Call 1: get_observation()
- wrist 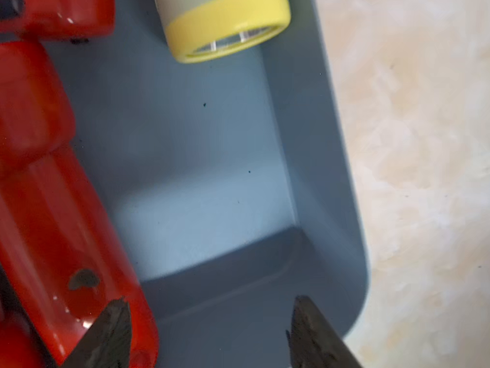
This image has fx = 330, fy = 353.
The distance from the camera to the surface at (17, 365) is 10.4 centimeters.
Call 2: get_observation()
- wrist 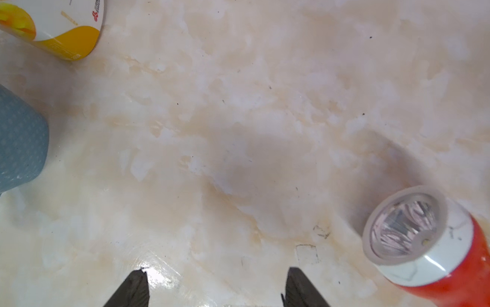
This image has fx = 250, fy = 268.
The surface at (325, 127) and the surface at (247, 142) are 5.0 centimeters apart.
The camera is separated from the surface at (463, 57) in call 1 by 16.8 centimeters.
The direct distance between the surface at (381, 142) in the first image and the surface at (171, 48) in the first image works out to 11.0 centimeters.
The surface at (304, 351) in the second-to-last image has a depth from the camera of 9.2 centimeters.
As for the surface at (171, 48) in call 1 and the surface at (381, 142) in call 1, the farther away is the surface at (381, 142) in call 1.
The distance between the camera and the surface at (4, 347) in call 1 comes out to 10.3 centimeters.
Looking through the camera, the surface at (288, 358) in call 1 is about 13.7 centimeters away.
